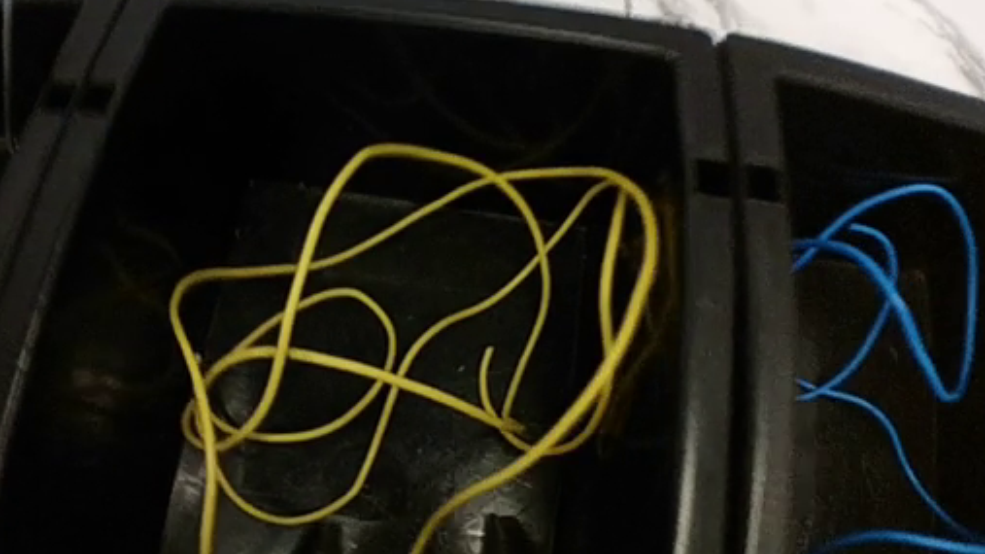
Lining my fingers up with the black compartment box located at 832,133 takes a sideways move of 3.6 inches to the right.
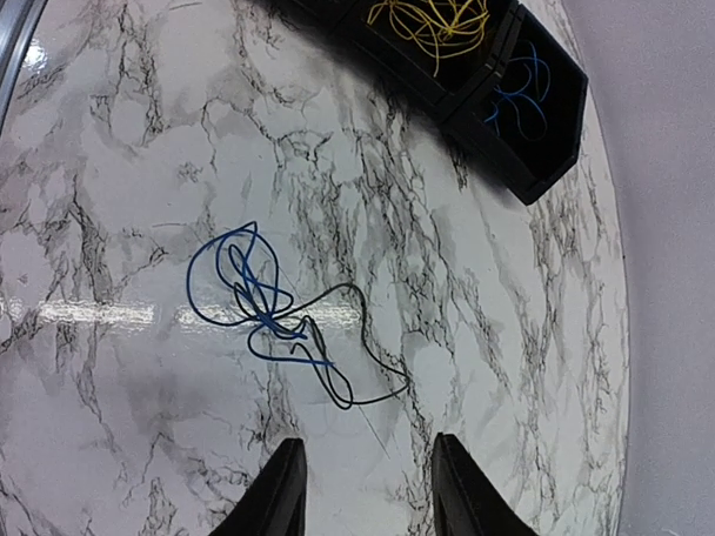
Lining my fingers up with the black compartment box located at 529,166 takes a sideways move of 6.5 inches to the right.
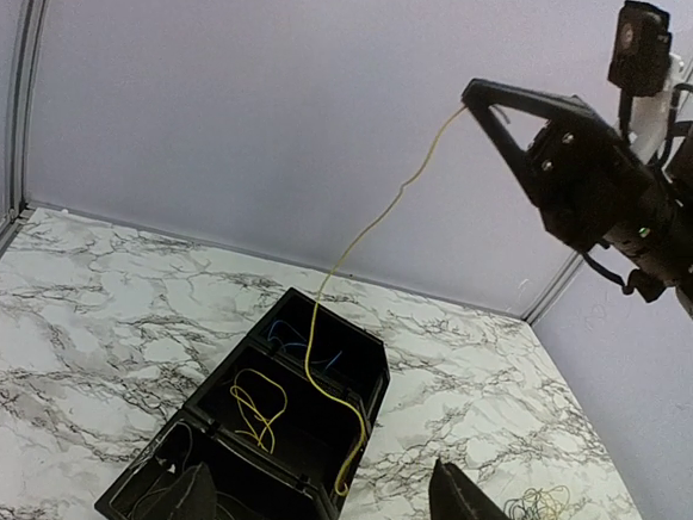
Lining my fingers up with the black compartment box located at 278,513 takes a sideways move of 1.5 inches to the left.
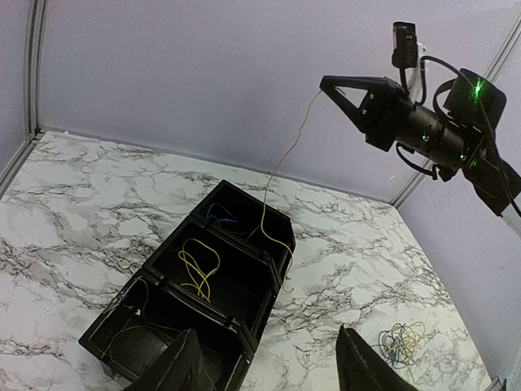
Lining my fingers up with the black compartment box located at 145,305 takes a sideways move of 6.3 inches to the left.
